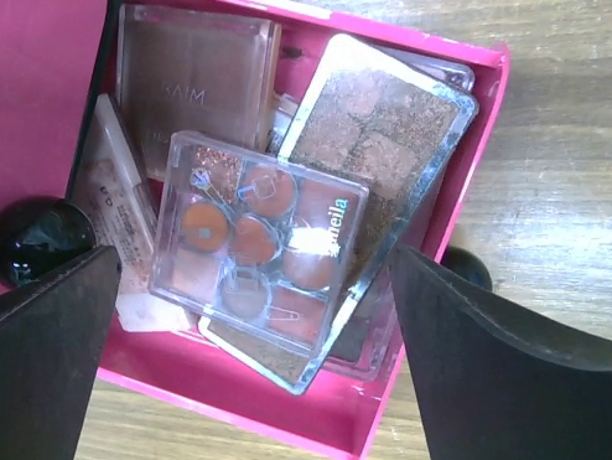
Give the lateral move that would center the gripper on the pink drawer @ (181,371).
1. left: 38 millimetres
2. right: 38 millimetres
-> 1
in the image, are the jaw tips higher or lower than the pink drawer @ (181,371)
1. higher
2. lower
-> 1
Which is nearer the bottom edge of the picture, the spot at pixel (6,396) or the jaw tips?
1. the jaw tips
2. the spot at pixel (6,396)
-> 2
